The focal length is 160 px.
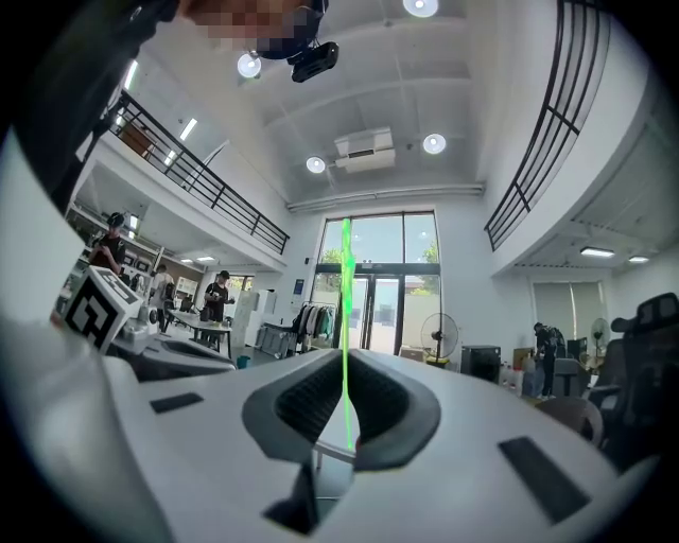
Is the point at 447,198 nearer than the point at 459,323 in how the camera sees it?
No

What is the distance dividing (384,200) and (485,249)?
336.2cm

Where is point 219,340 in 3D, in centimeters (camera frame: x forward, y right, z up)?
(186.9, -181.4, -104.8)

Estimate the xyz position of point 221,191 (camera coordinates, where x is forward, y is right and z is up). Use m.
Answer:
(3.248, -3.113, 1.980)

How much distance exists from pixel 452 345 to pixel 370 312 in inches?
84.11

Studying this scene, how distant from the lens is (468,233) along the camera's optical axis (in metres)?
3.757

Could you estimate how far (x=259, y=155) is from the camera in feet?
14.033

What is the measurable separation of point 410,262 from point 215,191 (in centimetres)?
566.6

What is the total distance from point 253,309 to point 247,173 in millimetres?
4376

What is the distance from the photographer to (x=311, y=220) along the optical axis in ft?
18.753

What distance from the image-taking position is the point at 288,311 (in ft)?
15.140

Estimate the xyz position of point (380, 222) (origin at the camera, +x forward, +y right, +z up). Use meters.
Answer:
(5.177, 1.233, 1.579)

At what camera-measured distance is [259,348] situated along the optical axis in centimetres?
398.7

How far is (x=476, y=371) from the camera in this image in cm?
210.2

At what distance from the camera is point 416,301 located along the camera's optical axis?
3.906 m

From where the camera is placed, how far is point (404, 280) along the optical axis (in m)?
4.190

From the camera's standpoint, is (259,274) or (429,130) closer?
(429,130)

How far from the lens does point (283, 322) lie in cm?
452.2

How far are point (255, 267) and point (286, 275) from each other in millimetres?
1704

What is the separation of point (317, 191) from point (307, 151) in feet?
5.496
